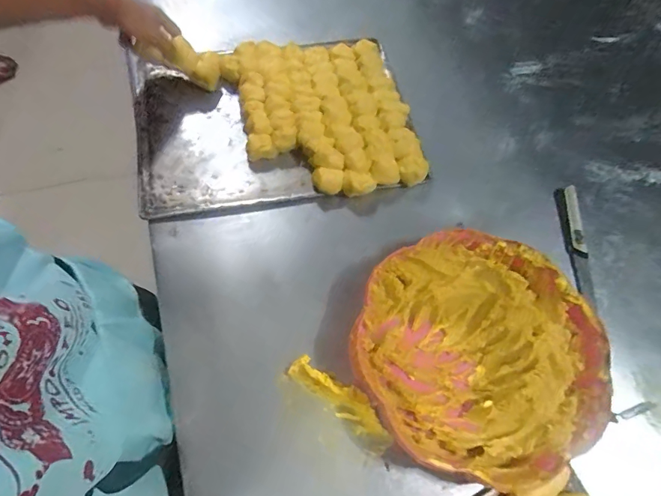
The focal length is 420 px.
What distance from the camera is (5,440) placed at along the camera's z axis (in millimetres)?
255

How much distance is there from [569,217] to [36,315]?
0.683 metres

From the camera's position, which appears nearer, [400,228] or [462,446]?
[462,446]

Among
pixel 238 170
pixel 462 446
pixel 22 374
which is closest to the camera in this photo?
pixel 22 374

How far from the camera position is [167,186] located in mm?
629

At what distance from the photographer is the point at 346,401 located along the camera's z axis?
524 mm

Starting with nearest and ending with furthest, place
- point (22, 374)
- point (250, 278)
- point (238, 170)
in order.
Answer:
point (22, 374)
point (250, 278)
point (238, 170)

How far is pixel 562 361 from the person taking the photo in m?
0.540

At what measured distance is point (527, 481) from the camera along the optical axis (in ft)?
1.487

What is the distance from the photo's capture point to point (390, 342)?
1.823 ft

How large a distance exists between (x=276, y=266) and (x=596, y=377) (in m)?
0.424

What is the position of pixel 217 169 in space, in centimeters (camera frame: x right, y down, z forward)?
(-18.1, -12.5, 66.5)

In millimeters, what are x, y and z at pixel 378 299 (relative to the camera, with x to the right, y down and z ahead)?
(60, 66, 548)

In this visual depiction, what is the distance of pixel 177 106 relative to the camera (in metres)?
0.702

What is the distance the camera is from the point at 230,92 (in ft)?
2.370

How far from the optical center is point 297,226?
0.630 m

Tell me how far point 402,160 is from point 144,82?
0.459 metres

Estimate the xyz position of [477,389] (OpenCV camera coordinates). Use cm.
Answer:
(18.3, 17.7, 54.1)

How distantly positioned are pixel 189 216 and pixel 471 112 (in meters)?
0.701

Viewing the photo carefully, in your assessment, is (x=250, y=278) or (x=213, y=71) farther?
(x=213, y=71)

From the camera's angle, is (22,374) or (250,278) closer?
(22,374)

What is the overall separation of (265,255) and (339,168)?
0.175 metres
